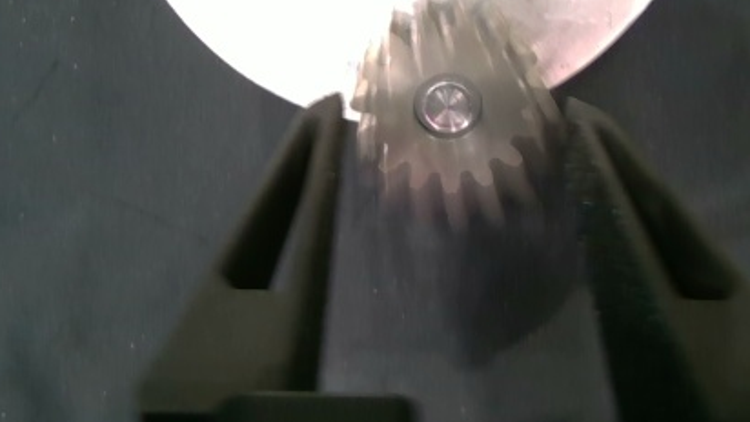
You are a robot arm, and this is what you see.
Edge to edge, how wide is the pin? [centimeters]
1.2 cm

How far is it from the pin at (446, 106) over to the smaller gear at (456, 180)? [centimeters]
1.5 cm

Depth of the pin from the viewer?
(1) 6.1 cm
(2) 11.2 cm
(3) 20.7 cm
(2) 11.2 cm

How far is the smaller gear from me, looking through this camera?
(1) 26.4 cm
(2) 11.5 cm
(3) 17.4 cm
(2) 11.5 cm

